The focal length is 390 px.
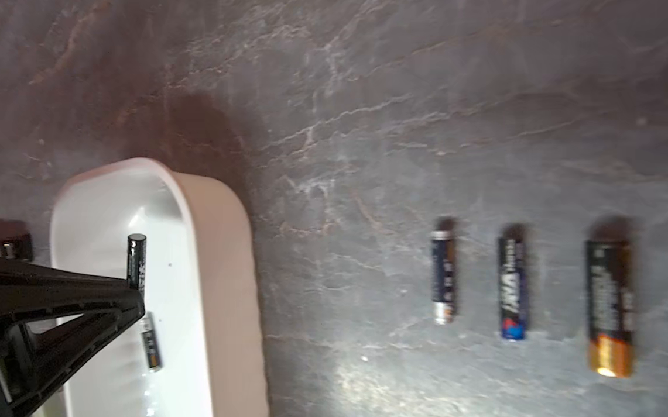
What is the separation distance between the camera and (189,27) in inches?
11.20

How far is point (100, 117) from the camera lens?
13.50 inches

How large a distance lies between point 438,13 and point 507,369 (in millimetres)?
162

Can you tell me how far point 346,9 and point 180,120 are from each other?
0.145 meters

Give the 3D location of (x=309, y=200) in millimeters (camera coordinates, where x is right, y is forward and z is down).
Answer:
(-17, 242, -4)

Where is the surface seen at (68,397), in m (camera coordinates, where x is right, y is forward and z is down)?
(-0.203, 0.266, 0.135)

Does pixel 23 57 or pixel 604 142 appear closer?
pixel 604 142

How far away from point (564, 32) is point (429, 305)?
126 mm

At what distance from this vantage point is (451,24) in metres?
0.203

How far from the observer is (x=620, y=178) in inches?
6.97

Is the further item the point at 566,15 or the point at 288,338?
the point at 288,338

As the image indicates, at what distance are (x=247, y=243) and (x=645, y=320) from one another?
19.3cm

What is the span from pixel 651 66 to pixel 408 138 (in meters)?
0.093

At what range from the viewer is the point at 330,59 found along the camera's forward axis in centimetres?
23.3

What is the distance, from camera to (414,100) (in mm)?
212

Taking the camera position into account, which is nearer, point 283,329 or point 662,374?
point 662,374

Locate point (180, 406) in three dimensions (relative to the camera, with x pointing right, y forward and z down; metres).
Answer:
(-0.127, 0.301, 0.152)

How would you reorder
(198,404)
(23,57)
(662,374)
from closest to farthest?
(662,374) < (198,404) < (23,57)

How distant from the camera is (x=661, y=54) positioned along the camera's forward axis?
0.171 metres

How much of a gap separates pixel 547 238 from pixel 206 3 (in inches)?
9.88

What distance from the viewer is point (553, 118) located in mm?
186

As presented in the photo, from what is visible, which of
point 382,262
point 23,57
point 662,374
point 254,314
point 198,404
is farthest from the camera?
point 23,57

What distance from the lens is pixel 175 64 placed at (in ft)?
0.959
